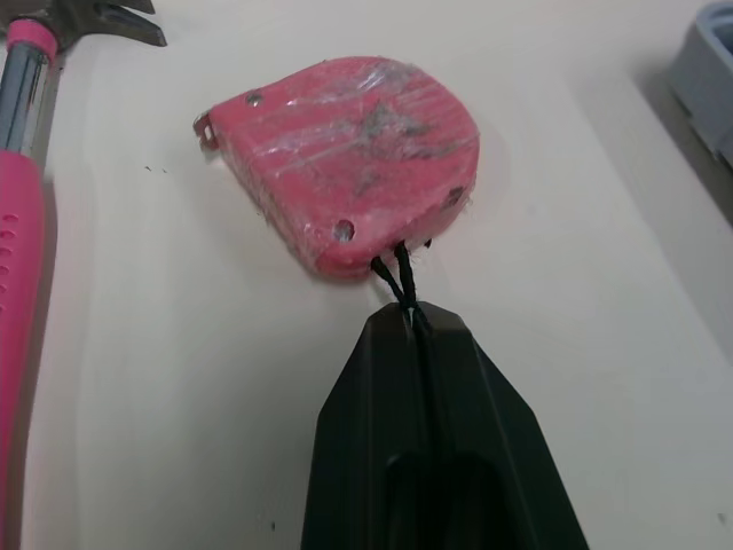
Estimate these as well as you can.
Q: Compute the norm of the vector from the point at <147, 348> to the pink tape measure located at <344, 160>. (Unit: mm)
A: about 60 millimetres
Q: In this picture, how far from the camera is the pink tape measure located at <344, 160>? (Unit: mm)
A: about 107 millimetres
Q: Compare the point at <575, 119> with the point at <133, 337>: which one is closer to the camera?
A: the point at <133, 337>
Q: In this picture, how far from the camera is the point at <593, 337>? (Unit: mm)
A: about 96 millimetres
Q: what depth is the point at <198, 172> at
(Unit: mm)
A: about 115 millimetres
Q: What distance separates the point at <512, 130> from the camera? (Unit: mm)
A: about 122 millimetres
Q: Using depth, how far is the point at <512, 130> from the point at <593, 337>? (Unit: mm)
A: about 60 millimetres
